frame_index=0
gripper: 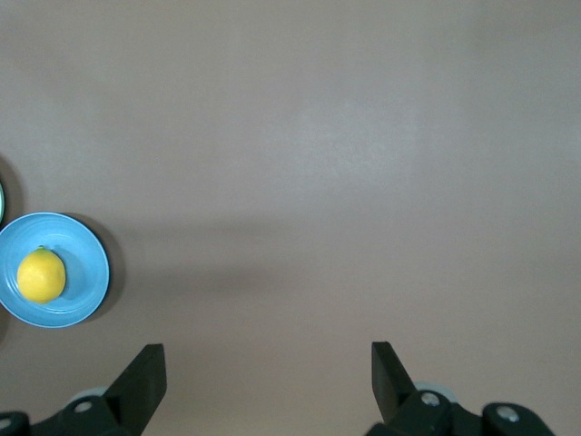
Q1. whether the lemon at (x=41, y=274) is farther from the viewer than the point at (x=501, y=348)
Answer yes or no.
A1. no

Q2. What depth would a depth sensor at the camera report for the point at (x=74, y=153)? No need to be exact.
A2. about 0.58m

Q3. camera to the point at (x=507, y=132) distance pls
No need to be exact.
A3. about 0.59m

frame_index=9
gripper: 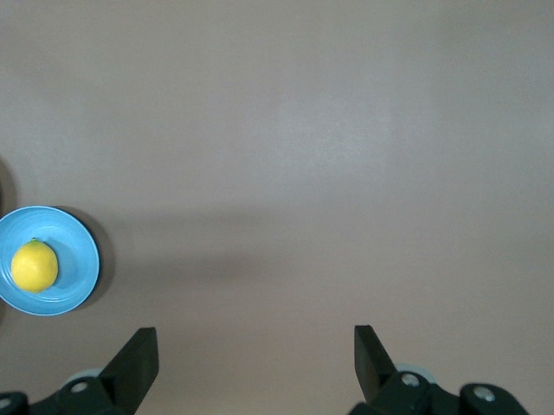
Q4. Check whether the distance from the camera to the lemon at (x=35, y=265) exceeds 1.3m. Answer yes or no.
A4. no

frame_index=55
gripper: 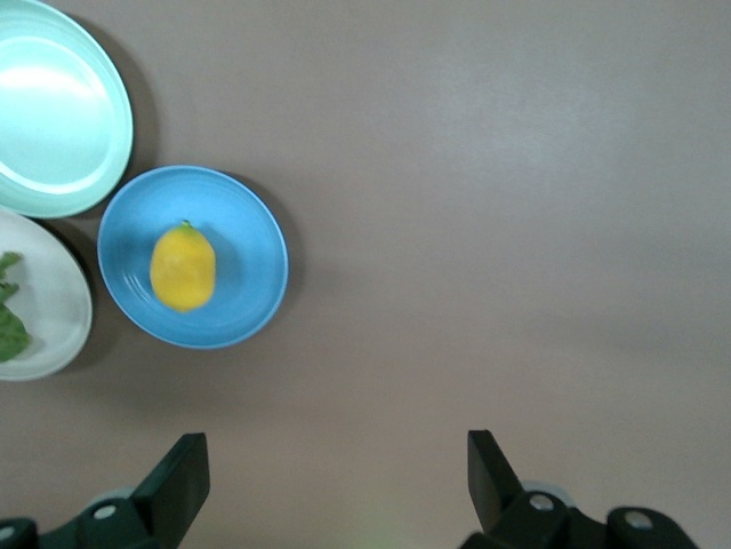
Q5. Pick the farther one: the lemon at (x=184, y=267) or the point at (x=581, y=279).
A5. the point at (x=581, y=279)

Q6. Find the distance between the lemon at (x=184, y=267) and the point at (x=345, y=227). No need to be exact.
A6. about 0.17m

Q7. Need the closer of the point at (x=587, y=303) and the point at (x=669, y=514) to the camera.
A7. the point at (x=587, y=303)

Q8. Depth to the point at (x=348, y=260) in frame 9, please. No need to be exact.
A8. about 0.61m

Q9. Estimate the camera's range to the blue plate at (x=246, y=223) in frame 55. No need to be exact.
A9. about 0.46m

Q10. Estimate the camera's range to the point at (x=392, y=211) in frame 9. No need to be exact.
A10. about 0.60m

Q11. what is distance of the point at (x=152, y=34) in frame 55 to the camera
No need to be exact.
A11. about 0.42m

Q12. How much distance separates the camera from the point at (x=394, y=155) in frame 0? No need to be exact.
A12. about 0.59m

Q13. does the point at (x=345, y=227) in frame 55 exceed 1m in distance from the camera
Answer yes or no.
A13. no

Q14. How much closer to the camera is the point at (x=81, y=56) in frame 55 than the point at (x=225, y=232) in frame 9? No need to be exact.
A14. 0.19m

